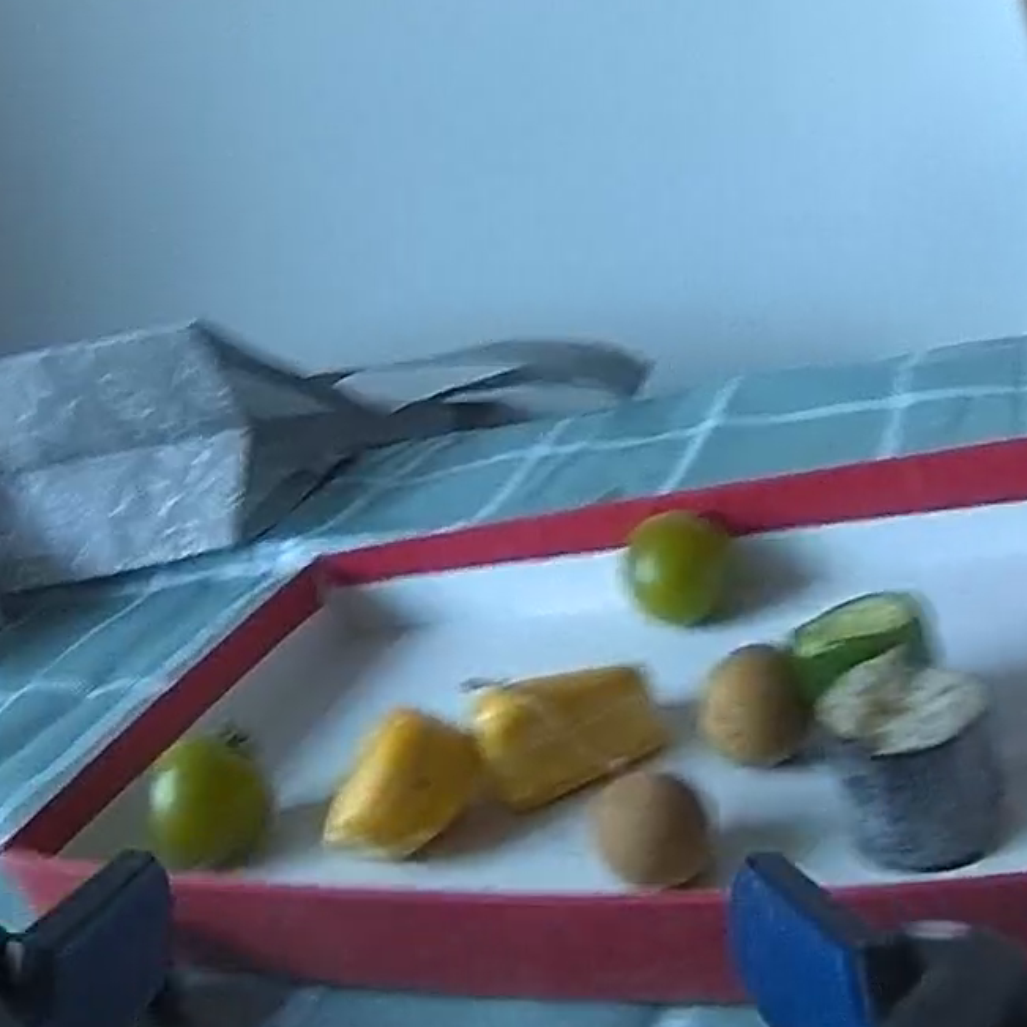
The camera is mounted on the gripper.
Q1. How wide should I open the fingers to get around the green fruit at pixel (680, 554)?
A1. Around 31 millimetres

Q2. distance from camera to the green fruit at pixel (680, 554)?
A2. Around 345 millimetres

